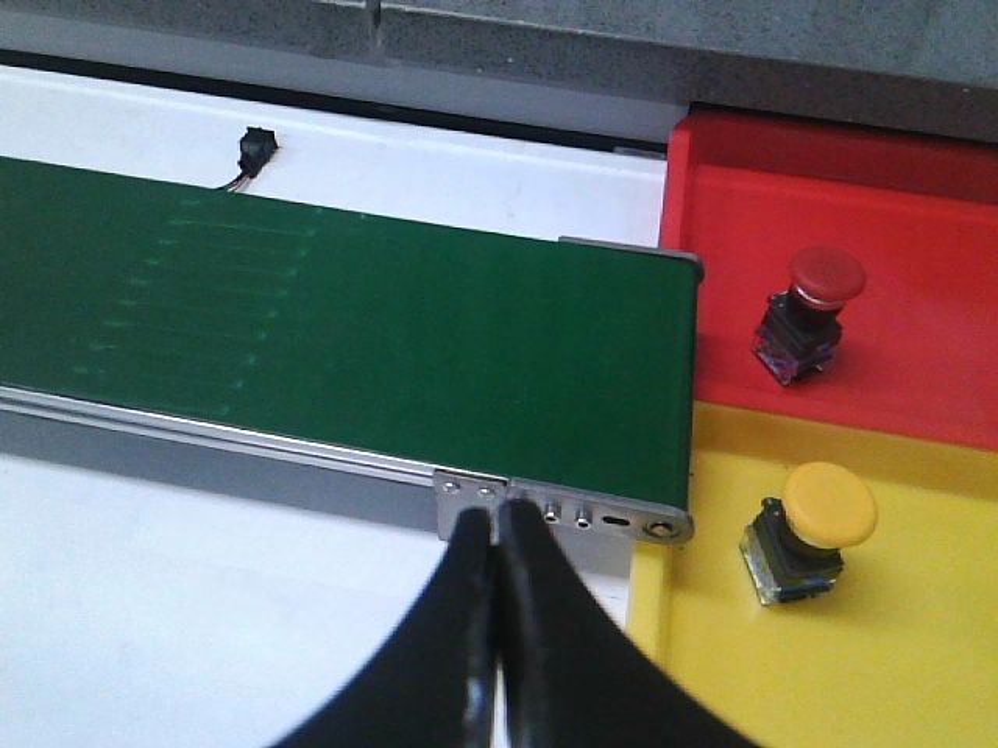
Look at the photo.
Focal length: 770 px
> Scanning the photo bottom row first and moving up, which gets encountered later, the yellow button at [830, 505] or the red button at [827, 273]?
The red button.
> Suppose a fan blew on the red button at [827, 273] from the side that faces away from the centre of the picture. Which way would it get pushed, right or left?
Left.
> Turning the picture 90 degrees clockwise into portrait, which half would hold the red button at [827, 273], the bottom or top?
Bottom.
